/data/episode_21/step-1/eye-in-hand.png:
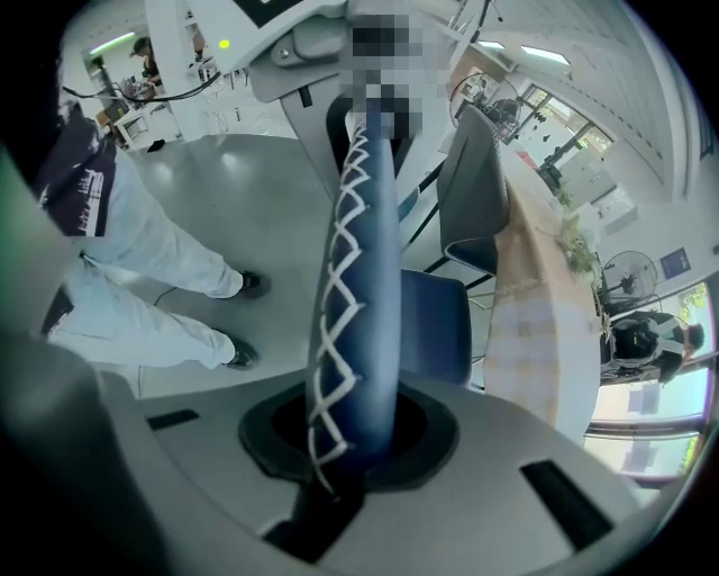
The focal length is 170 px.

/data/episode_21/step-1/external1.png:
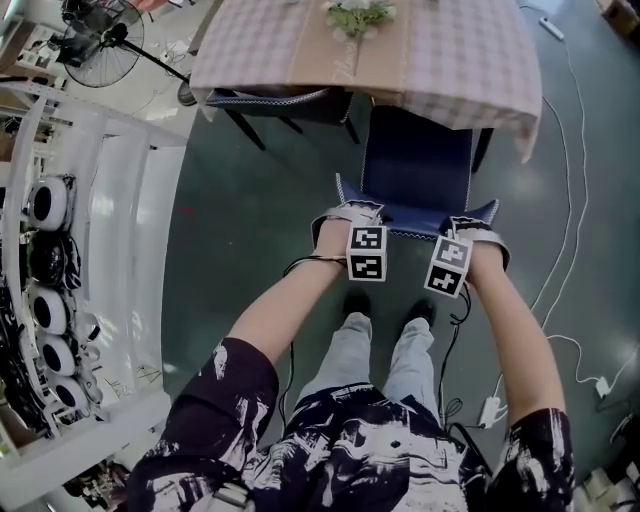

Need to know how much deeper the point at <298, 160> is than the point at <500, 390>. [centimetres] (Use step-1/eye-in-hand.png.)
Approx. 83.4cm.
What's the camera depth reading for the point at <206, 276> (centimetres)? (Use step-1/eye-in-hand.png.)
Approx. 52.1cm.
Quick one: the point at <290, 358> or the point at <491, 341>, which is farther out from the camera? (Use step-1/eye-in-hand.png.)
The point at <290, 358>.
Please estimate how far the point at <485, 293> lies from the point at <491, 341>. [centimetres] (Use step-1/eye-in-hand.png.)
Approx. 111.3cm.
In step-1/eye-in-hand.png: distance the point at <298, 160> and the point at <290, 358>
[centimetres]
Approx. 139.0cm.
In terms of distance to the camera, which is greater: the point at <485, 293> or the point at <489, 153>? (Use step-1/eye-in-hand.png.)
The point at <485, 293>.
